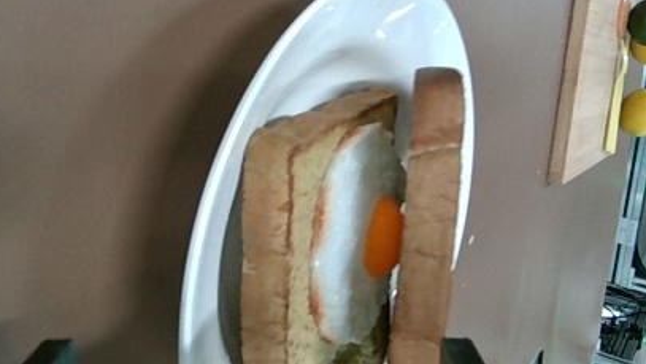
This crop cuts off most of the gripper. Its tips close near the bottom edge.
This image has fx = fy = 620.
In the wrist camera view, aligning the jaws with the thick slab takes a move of 5.5 cm to the right and 0.6 cm up.
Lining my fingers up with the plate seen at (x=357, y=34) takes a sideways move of 3.4 cm to the right.
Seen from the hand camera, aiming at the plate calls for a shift up.
